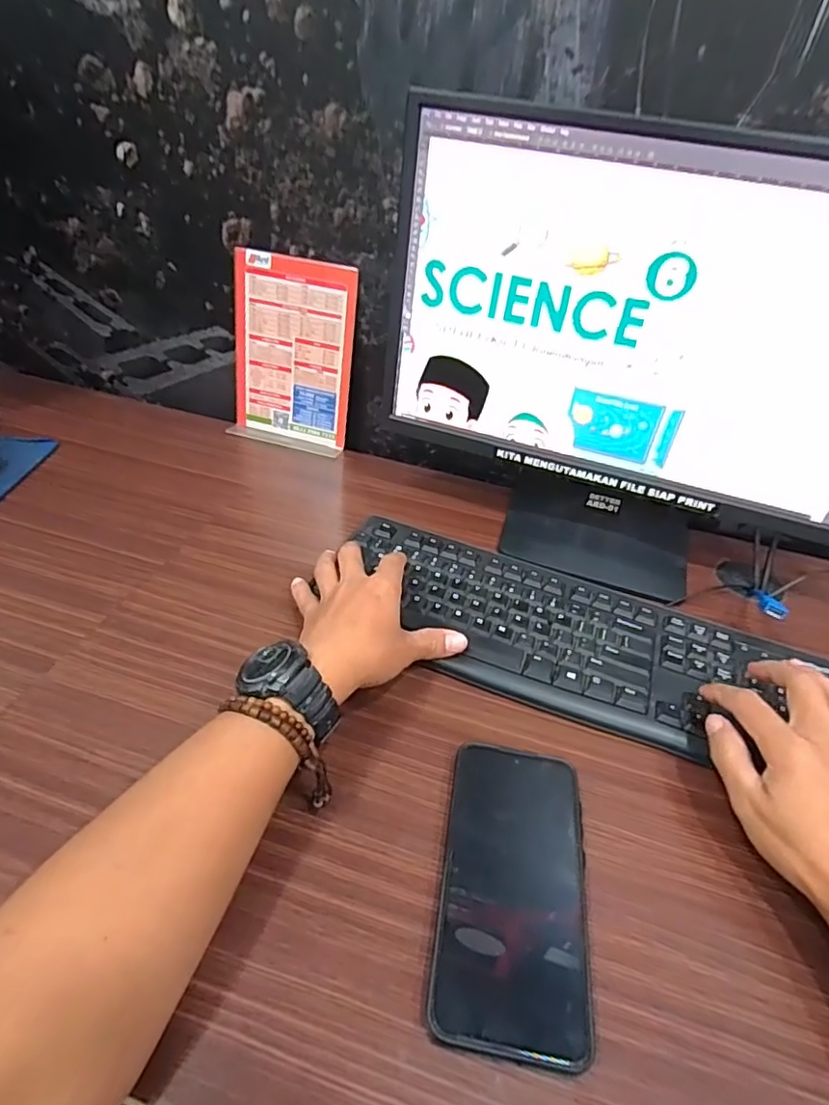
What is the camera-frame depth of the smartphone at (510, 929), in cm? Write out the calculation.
Edge pixels: (542, 757), (506, 1059)
True size across the view ≈ 17.5 cm
Apparent size = sqrt((542 - 506)^2 + (1059 - 757)^2) = 304 px
Focal length ≈ 570 px
Depth = focal length * true size / apparent size = 570 * 17.5 / 304 = 32.8 cm
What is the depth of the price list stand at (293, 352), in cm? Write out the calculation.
Edge pixels: (298, 257), (281, 445)
True size across the view ≈ 22.8 cm
Apparent size = sqrt((298 - 281)^2 + (445 - 257)^2) = 189 px
Depth = focal length * true size / apparent size = 570 * 22.8 / 189 = 68.8 cm
